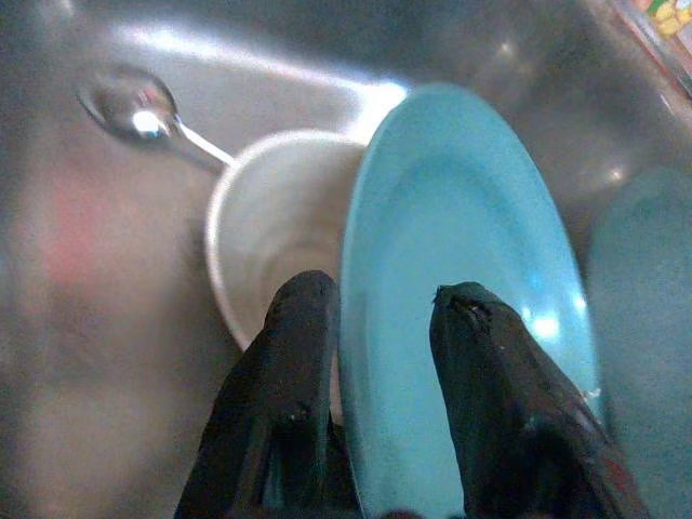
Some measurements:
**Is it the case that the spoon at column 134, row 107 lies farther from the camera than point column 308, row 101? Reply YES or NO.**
NO

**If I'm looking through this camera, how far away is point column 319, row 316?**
7.9 cm

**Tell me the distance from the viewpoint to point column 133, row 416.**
17.3 cm

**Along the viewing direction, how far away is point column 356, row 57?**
30.1 cm

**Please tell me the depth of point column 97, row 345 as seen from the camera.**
17.8 cm

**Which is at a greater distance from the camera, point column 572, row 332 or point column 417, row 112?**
point column 572, row 332

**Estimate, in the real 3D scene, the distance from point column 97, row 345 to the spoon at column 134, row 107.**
12.2 cm

